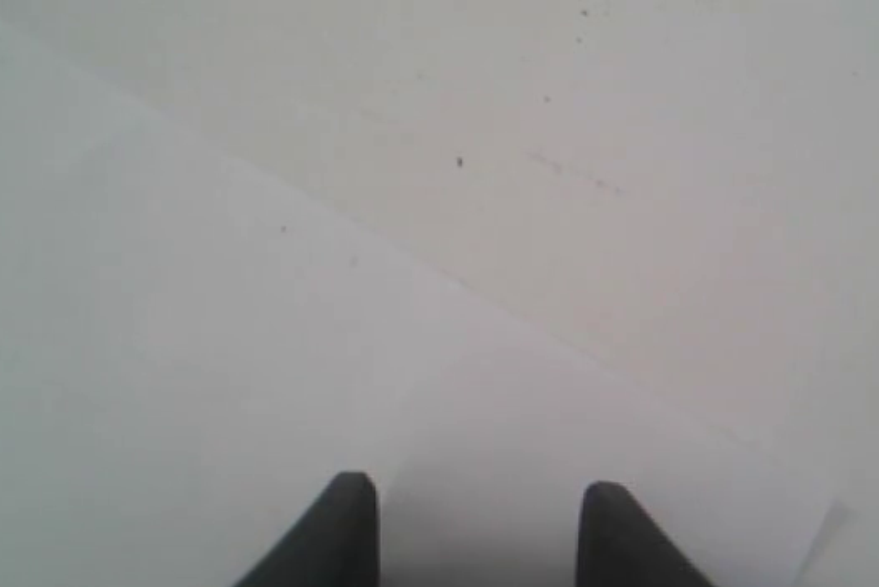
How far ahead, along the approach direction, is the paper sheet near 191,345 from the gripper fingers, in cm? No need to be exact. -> 4cm from the fingertips.
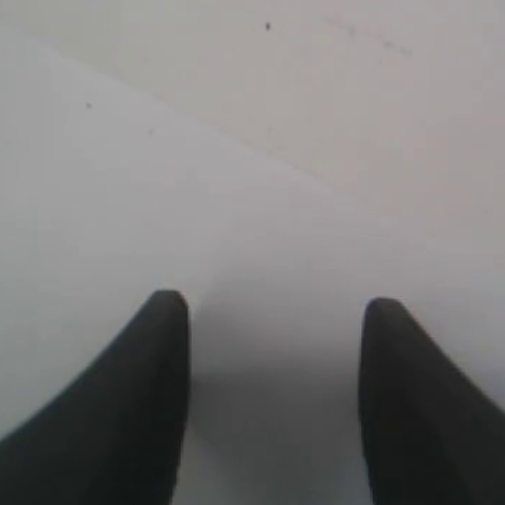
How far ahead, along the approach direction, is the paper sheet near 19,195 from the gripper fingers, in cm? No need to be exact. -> 4cm from the fingertips.
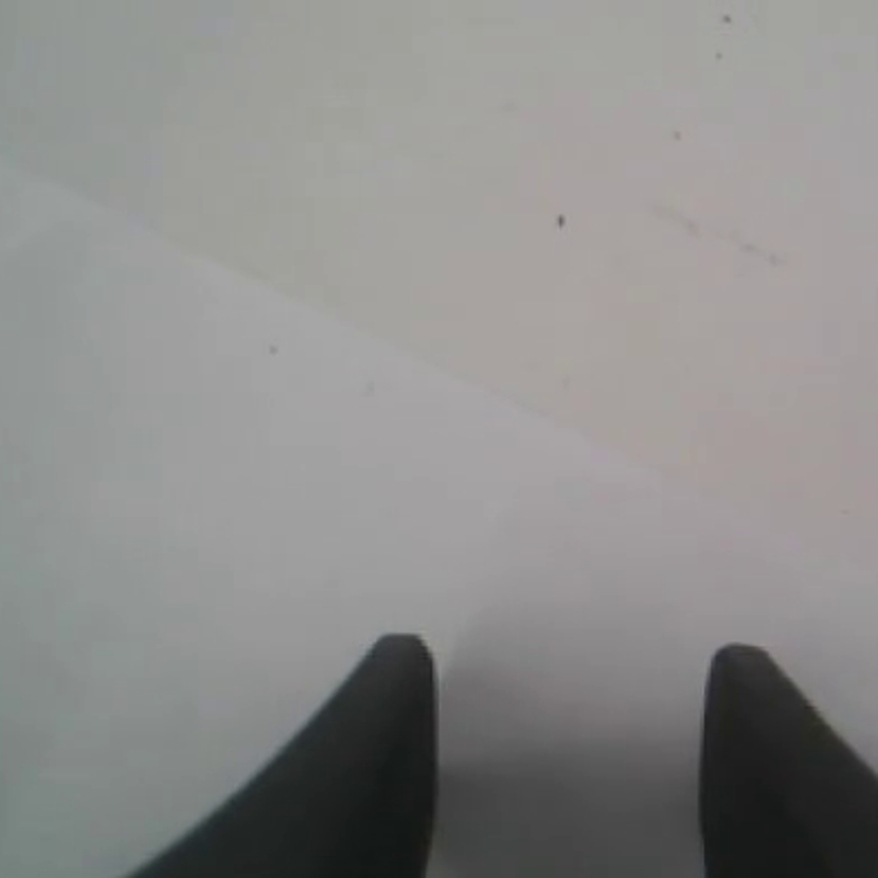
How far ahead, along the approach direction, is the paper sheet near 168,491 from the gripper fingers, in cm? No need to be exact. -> 4cm from the fingertips.
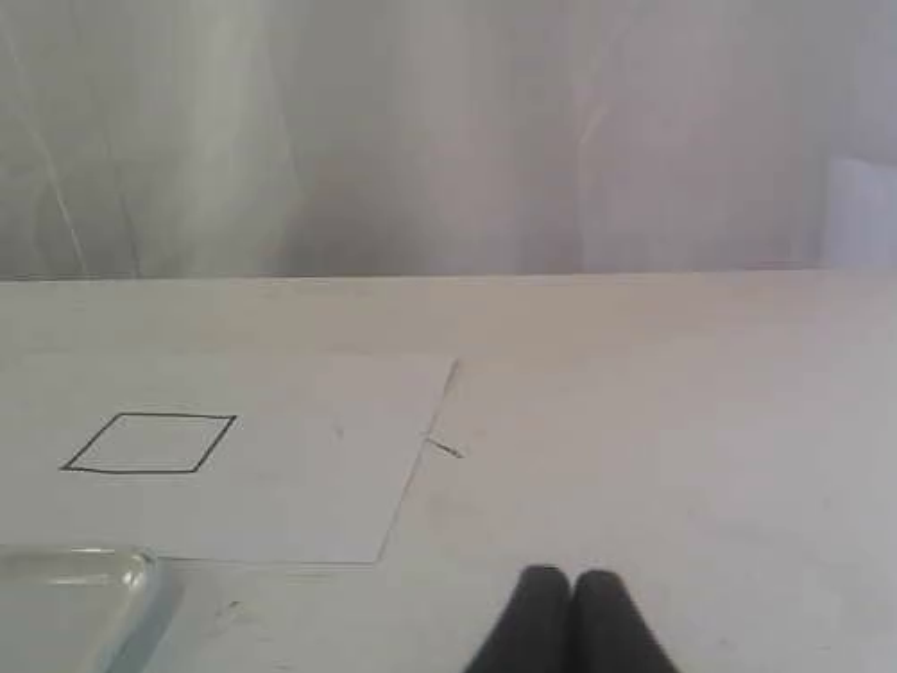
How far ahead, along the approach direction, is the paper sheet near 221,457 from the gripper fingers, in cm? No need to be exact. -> 37cm from the fingertips.
